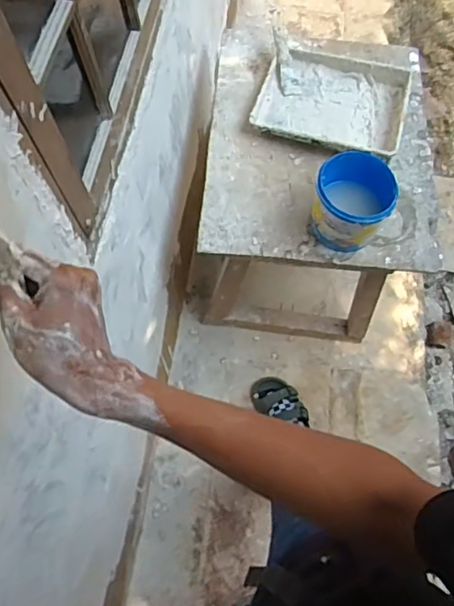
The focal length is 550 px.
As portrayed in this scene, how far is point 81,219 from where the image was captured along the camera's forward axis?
32.49 inches

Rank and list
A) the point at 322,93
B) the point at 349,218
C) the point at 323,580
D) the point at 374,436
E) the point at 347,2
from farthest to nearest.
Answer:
1. the point at 347,2
2. the point at 374,436
3. the point at 322,93
4. the point at 349,218
5. the point at 323,580

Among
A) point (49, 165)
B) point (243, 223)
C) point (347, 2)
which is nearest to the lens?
point (49, 165)

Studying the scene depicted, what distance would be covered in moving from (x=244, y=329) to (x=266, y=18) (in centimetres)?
137.1

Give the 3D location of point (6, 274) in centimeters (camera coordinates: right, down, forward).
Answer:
(-15.8, -2.4, 42.7)

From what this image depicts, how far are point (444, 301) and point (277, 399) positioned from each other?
74.5 cm

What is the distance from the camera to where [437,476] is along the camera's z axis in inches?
61.80

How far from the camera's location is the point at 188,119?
1417mm

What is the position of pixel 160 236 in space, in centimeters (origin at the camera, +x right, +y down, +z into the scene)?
(-14.9, -15.6, 127.3)

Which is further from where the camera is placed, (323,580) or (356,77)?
(356,77)

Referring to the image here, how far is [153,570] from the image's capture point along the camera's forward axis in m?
1.471

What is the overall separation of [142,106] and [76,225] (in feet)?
1.125

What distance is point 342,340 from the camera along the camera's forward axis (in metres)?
1.653

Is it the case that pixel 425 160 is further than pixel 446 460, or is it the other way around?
pixel 446 460

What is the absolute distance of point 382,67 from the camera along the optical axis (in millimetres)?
1318

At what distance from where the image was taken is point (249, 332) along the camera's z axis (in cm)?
167.0

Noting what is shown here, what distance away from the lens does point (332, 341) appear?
1.652 m

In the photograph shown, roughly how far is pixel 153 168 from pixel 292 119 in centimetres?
37.8

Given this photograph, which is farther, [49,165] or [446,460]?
[446,460]

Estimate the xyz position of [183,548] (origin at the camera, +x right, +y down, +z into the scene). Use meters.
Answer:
(-0.097, 0.595, 1.486)

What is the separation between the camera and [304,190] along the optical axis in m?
1.220

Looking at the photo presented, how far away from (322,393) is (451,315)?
598 millimetres

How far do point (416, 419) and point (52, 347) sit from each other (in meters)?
1.350
